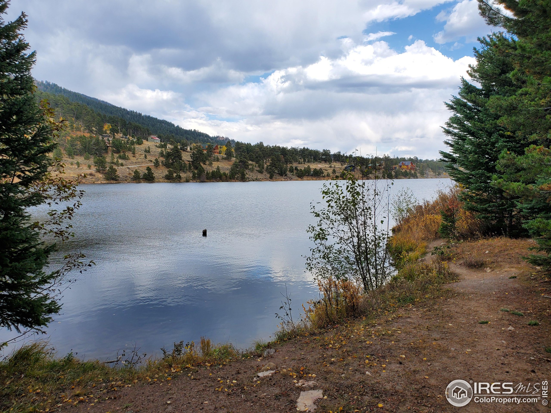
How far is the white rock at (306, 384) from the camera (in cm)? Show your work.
Edges: (294, 384), (317, 383)
Actual size ≈ 37.1 cm
Apparent size = √((317 − 294)² + (384 − 383)²) = 23 px
Focal length ≈ 300 px
Distance = focal length × actual size ÷ apparent size = 300 × 37.1 ÷ 23 = 483.9 cm
